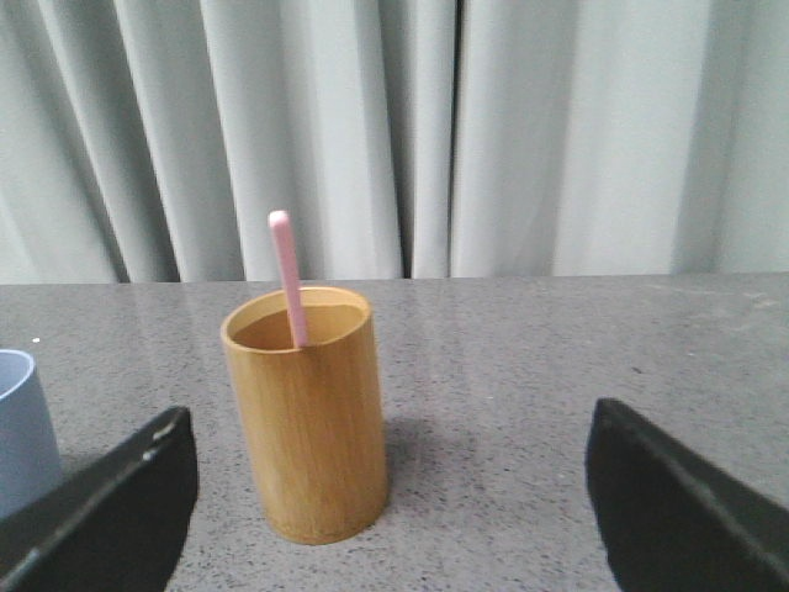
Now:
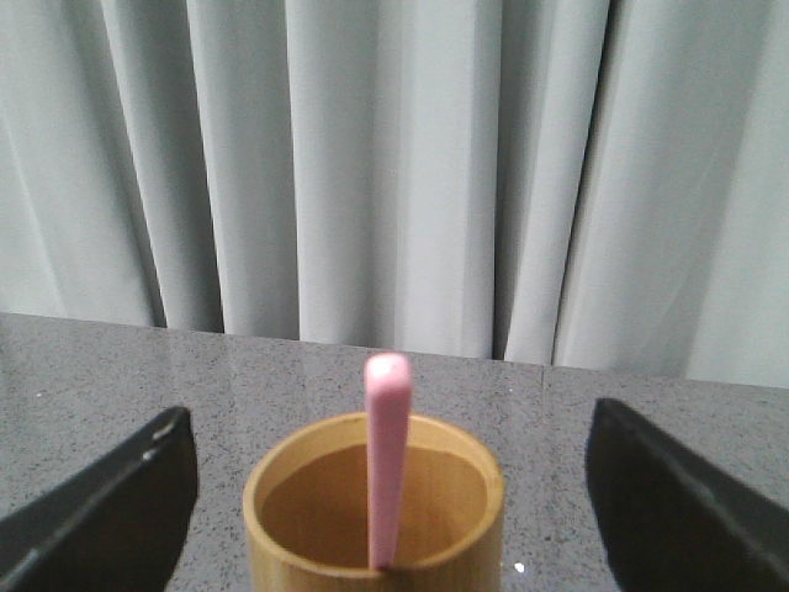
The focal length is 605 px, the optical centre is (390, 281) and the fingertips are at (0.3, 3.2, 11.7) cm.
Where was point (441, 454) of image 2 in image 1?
[340, 306]
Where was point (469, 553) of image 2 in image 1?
[349, 338]
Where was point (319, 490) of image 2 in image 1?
[269, 332]
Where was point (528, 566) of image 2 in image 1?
[420, 397]
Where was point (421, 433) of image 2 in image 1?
[326, 298]
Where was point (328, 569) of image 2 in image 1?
[272, 351]
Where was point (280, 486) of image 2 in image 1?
[244, 329]
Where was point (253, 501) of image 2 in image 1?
[226, 331]
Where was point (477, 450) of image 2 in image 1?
[358, 298]
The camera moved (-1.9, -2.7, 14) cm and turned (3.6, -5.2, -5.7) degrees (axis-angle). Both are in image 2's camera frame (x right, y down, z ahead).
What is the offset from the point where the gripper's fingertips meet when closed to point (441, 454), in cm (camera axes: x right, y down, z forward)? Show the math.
Same point in image 1: (340, 306)
Lens distortion: small
Without the rotation = (340, 306) rotated by (-3.6, 5.2, 5.7) degrees = (391, 342)
Disparity in y = 342 - 454 = -112 px
Pixels from centre = 342 - 281 = 61 px
Depth = (focal length · move down - pixels from centre · move ahead) / disparity = (605 · (-2.7) - 61 · 14) / (-112) = (-1633.5 - 854) / (-112) = -2487.5 / (-112) = 22.2 cm
Right of the camera = (x - centre x) · depth / focal length = (441 - 390) · 22.2 / 605 = 1.9 cm
Down from the camera = (y - centre y) · depth / focal length = (454 - 281) · 22.2 / 605 = 6.3 cm
From the fingertips = (right, down, depth) - fingertips = (1.9, 6.3, 22.2) - (0.3, 3.2, 11.7) = (1.6, 3.1, 10.5) cm
If I closed now, would that point be between the fingertips? no
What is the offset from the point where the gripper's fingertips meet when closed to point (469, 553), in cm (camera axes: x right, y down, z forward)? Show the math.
Same point in image 1: (349, 338)
Lens distortion: small
Without the rotation = (349, 338) rotated by (-3.6, 5.2, 5.7) degrees = (396, 375)
Disparity in y = 375 - 553 = -178 px
Pixels from centre = 375 - 281 = 94 px
Depth = (focal length · move down - pixels from centre · move ahead) / disparity = (605 · (-2.7) - 94 · 14) / (-178) = (-1633.5 - 1316) / (-178) = -2949.5 / (-178) = 16.6 cm
Right of the camera = (x - centre x) · depth / focal length = (469 - 390) · 16.6 / 605 = 2.2 cm
Down from the camera = (y - centre y) · depth / focal length = (553 - 281) · 16.6 / 605 = 7.5 cm
From the fingertips = (right, down, depth) - fingertips = (2.2, 7.5, 16.6) - (0.3, 3.2, 11.7) = (1.9, 4.3, 4.9) cm
If I closed now, would that point be between the fingertips? no
